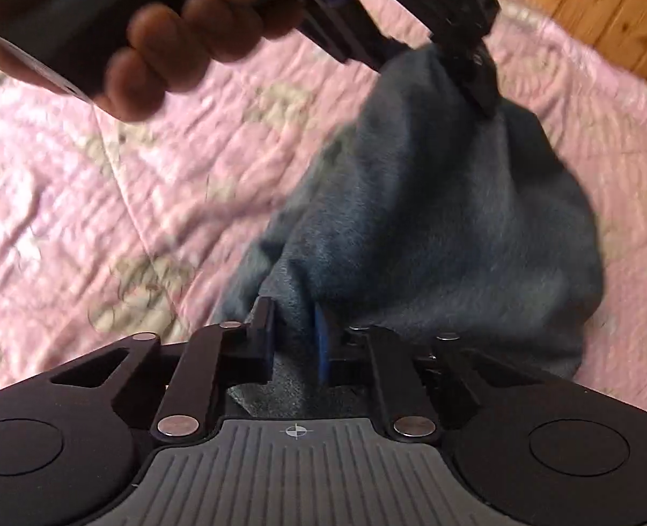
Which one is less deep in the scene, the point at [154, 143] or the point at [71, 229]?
point at [71, 229]
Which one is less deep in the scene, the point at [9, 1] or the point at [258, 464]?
point at [258, 464]
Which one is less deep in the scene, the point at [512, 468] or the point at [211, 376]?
point at [512, 468]
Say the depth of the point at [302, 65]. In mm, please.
395
